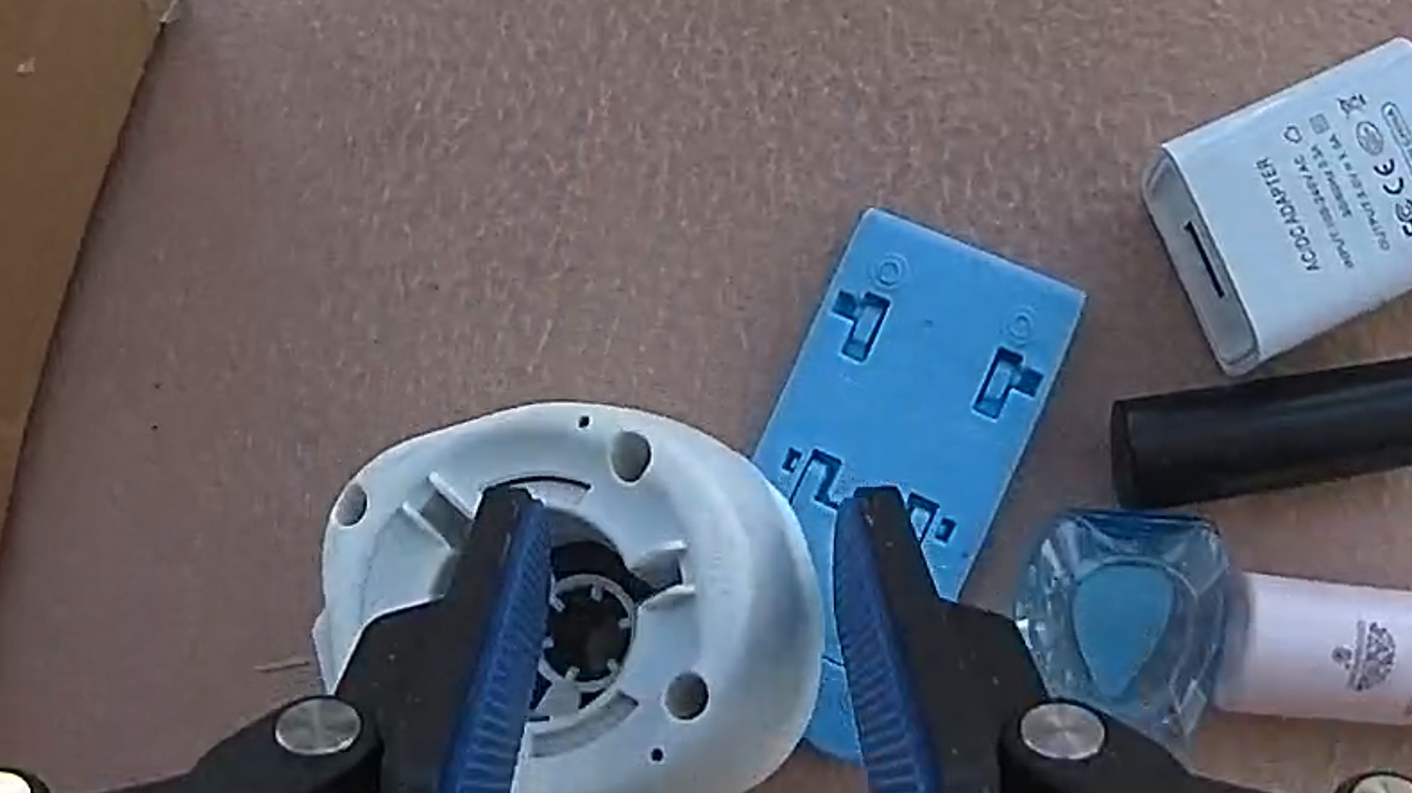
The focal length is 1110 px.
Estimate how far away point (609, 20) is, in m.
0.193
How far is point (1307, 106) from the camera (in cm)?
14.1
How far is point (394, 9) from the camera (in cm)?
20.4
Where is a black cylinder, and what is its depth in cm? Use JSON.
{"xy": [1284, 428], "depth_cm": 13.7}
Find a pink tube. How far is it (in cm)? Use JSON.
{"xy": [1400, 657], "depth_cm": 11.9}
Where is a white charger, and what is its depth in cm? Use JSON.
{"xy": [1328, 210], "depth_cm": 13.6}
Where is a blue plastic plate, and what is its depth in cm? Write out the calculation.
Position in the image: (935, 371)
Opposite edges: (757, 437), (987, 538)
Apparent size = sqrt((987 - 757)^2 + (538 - 437)^2) = 251 px
Real size: about 3.7 cm
Distance from the camera = focal length * real size / apparent size = 1110 * 3.7 / 251 = 16.4 cm
